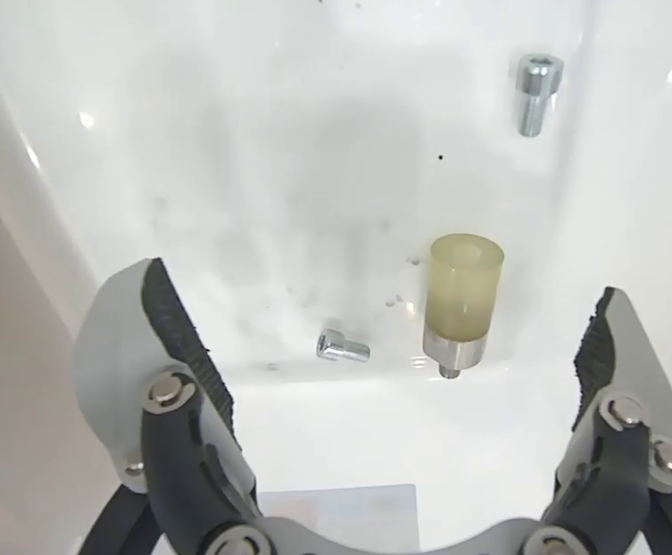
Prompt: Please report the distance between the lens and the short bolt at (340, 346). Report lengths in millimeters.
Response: roughly 183 mm

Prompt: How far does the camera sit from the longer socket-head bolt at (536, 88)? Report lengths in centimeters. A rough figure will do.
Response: roughly 12 cm

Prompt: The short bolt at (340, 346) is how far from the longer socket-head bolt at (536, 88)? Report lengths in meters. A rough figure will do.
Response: roughly 0.12 m

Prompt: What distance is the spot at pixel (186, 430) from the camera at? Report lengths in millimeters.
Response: roughly 82 mm

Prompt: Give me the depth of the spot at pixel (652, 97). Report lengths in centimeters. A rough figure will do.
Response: roughly 12 cm

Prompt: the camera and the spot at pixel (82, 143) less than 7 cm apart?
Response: nope

